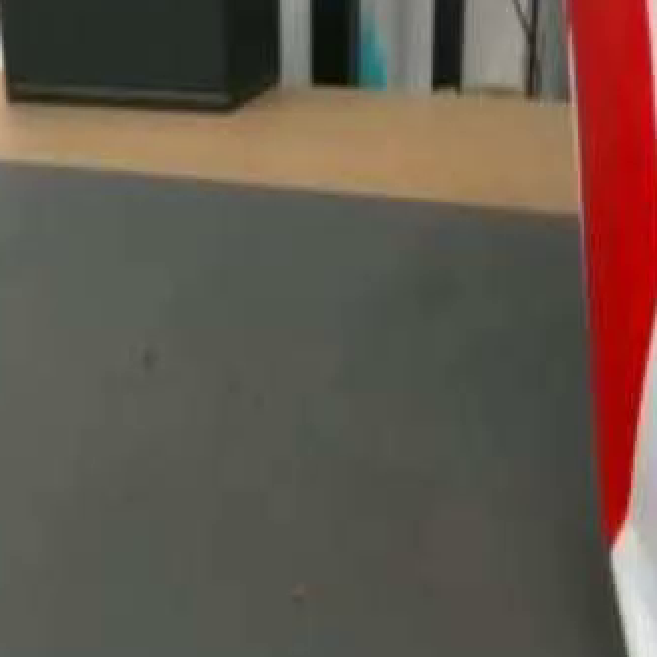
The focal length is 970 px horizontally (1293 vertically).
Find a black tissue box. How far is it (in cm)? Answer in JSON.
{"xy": [163, 18], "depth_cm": 74.2}
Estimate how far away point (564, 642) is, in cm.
26.6
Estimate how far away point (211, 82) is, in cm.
74.7
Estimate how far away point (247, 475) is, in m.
0.341
